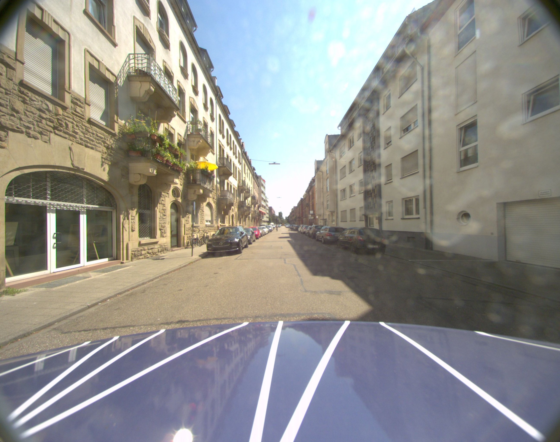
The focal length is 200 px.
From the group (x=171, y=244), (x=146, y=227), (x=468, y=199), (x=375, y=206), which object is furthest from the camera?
(x=375, y=206)

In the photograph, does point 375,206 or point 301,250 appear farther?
point 375,206

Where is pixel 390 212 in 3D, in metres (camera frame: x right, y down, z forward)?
(8.64, -0.88, 15.48)

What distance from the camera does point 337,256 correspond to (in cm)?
1053

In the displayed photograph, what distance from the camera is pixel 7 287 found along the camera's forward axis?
494cm

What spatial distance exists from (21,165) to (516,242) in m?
15.7

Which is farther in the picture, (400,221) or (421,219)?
(400,221)

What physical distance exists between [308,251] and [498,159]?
359 inches

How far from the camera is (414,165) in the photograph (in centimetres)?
1239

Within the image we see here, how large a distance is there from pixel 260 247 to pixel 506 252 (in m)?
12.7

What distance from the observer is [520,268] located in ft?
23.2

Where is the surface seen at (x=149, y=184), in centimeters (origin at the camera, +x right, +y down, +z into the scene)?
(-665, -195, 995)

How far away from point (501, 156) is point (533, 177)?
1350 mm

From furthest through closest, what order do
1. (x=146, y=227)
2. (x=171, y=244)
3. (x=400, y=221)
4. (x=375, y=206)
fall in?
(x=375, y=206) > (x=400, y=221) > (x=171, y=244) > (x=146, y=227)

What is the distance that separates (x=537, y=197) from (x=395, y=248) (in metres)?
6.93

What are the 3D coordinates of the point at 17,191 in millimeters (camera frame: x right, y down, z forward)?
(-6788, -813, 5063)

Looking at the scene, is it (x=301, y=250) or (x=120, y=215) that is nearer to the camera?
(x=120, y=215)

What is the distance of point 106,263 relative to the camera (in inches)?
306

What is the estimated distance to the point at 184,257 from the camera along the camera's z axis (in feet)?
35.3

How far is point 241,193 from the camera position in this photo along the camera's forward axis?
35.0m

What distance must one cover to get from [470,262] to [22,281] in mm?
15123

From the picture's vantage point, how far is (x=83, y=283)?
5.96m

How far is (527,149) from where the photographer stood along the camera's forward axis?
668cm
